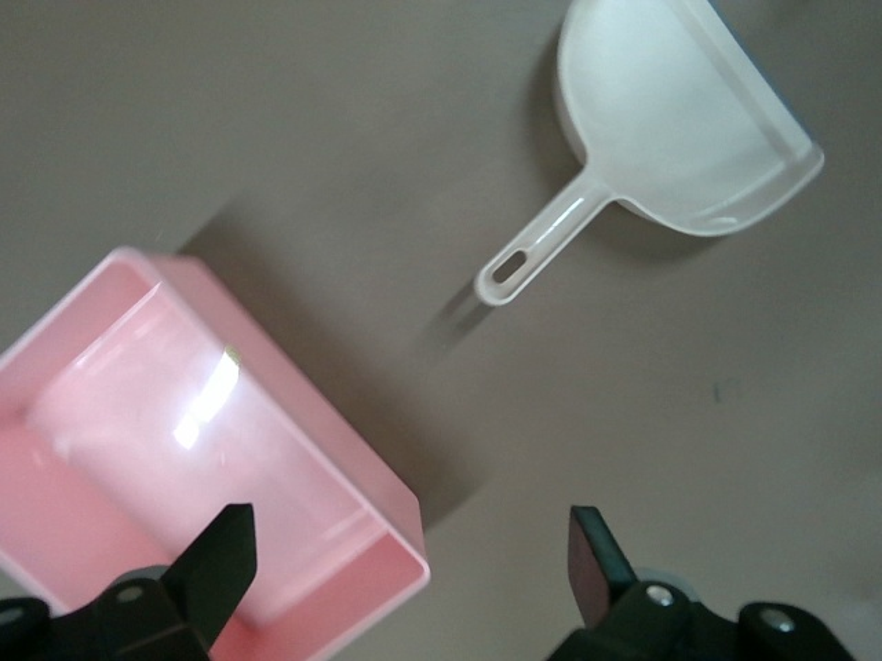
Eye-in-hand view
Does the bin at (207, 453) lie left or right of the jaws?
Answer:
left
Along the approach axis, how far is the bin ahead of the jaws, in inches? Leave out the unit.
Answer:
12.1
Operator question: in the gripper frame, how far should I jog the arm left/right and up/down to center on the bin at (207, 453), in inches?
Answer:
left: 8.0; down: 2.8
